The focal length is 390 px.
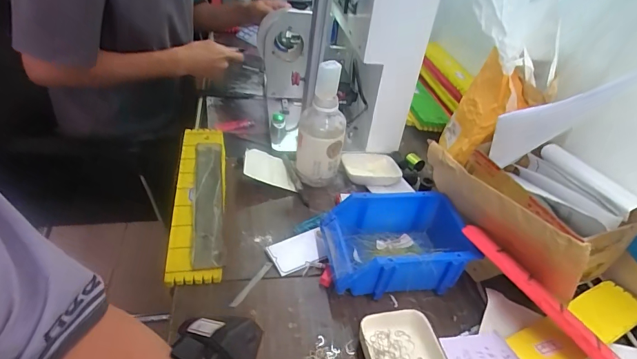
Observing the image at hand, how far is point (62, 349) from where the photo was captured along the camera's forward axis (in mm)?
281

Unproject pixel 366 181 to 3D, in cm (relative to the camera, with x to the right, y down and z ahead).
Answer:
(8.2, 0.4, 66.3)

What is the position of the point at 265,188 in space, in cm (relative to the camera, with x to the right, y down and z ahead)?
(-8.8, 1.6, 64.6)

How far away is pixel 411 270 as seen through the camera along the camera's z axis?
0.466 metres

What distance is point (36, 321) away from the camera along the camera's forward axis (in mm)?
270

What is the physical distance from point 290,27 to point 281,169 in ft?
1.223

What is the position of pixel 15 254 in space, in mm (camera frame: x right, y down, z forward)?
(-204, 50, 261)

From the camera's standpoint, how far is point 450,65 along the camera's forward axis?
97.9 cm

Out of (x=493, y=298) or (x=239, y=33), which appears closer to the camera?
(x=493, y=298)

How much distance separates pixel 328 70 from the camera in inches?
22.69

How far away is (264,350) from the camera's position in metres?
0.451

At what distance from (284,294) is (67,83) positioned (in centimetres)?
59.5

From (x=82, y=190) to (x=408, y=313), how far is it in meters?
0.726

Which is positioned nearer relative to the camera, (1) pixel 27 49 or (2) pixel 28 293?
(2) pixel 28 293

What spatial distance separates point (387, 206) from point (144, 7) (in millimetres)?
602

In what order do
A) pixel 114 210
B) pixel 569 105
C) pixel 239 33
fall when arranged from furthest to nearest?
pixel 239 33 > pixel 114 210 > pixel 569 105

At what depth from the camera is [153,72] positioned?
713mm

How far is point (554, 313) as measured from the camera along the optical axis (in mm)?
412

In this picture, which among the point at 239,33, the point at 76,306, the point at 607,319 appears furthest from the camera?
the point at 239,33

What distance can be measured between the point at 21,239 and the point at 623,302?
2.134ft

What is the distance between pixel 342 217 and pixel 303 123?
16.8 cm

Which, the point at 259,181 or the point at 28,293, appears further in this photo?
the point at 259,181

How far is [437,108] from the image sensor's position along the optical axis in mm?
945
